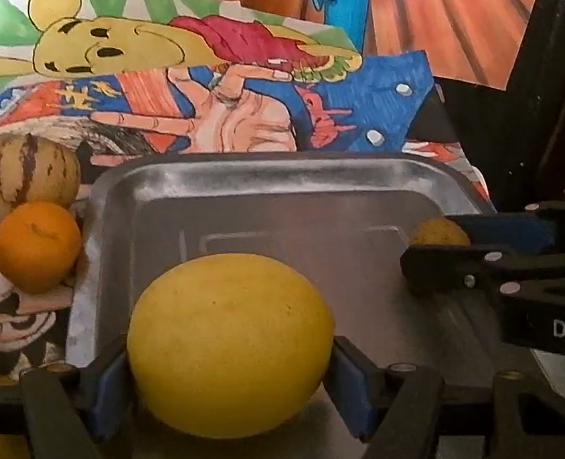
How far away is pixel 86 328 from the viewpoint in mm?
161

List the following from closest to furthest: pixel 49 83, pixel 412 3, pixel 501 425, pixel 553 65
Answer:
pixel 501 425 → pixel 49 83 → pixel 412 3 → pixel 553 65

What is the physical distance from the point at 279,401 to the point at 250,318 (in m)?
0.02

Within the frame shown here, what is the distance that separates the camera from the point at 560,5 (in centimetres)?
71.5

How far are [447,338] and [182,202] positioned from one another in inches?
5.59

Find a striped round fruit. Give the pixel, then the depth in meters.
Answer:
(27,172), 0.188 meters

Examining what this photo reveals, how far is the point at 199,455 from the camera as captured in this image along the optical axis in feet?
0.47

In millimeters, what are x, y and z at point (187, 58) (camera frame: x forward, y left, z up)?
(416, 83, 152)

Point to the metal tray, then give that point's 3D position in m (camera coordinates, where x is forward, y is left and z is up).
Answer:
(295, 176), at (0.268, -0.007, 0.029)

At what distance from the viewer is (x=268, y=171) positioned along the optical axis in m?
0.27

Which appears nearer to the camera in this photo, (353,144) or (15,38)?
(353,144)

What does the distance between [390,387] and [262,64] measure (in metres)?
0.26

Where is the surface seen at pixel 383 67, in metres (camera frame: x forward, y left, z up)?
(0.332, -0.073, 0.113)

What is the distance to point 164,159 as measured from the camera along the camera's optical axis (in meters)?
0.26

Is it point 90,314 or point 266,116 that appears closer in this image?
point 90,314

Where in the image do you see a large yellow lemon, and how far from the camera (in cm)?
(229, 344), 11.7 cm

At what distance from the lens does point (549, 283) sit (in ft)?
0.47

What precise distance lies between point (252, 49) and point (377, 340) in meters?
0.35

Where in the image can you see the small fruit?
[437, 233]

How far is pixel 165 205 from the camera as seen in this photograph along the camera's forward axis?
0.24 meters

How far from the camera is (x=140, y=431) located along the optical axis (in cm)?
14.5
